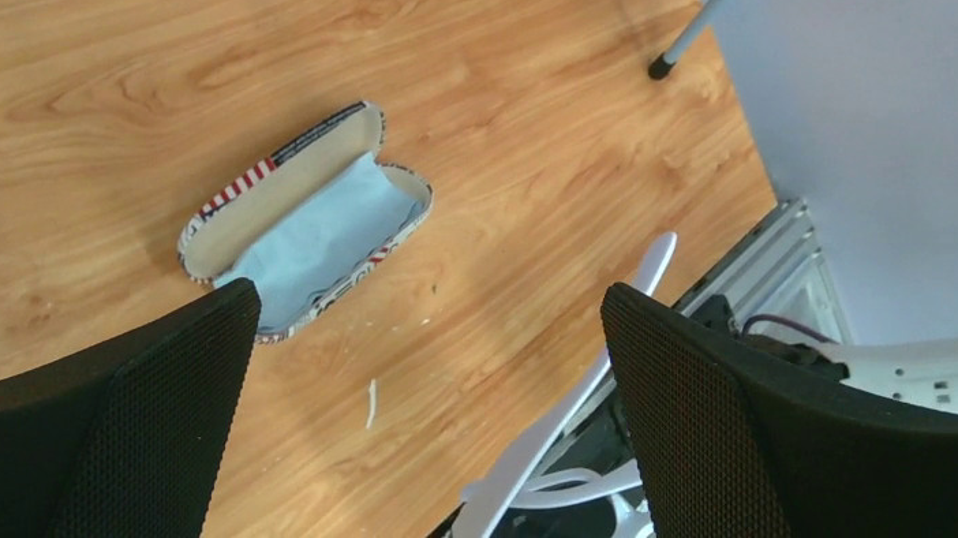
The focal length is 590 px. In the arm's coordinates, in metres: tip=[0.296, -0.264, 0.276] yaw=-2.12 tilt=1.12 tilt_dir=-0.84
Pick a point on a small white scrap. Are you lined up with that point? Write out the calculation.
Small white scrap: at (371, 402)
Spot straight below the gripper: (222, 301)
Offset right in the image ≈ 0.109 m
Offset up in the image ≈ -0.068 m
Image right, in the arm's axes = (cos(yaw), sin(yaw)) = (cos(-2.12), sin(-2.12)) = (-0.522, -0.853)
Image up, in the arm's axes = (-sin(yaw), cos(yaw)) = (0.853, -0.522)
Move = offset right * image right + offset up * image up = 0.109 * (-0.522, -0.853) + (-0.068) * (0.853, -0.522) = (-0.115, -0.057) m
Target = tip + move = (0.296, -0.264) + (-0.115, -0.057) = (0.181, -0.321) m
Length of the move = sqrt((-0.115)^2 + (-0.057)^2) = 0.128 m
Lined up (within 0.02 m)? 0.128 >= 0.02, so no
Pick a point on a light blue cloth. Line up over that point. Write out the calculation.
Light blue cloth: at (318, 241)
Spot straight below the gripper: (222, 301)
Offset right in the image ≈ 0.057 m
Offset up in the image ≈ 0.042 m
Image right, in the arm's axes = (cos(yaw), sin(yaw)) = (cos(-2.12), sin(-2.12)) = (-0.522, -0.853)
Image up, in the arm's axes = (-sin(yaw), cos(yaw)) = (0.853, -0.522)
Move = offset right * image right + offset up * image up = 0.057 * (-0.522, -0.853) + 0.042 * (0.853, -0.522) = (0.006, -0.071) m
Target = tip + move = (0.296, -0.264) + (0.006, -0.071) = (0.302, -0.335) m
Length of the move = sqrt(0.006^2 + (-0.071)^2) = 0.071 m
Lined up before moving (within 0.02 m)? 0.071 >= 0.02, so no
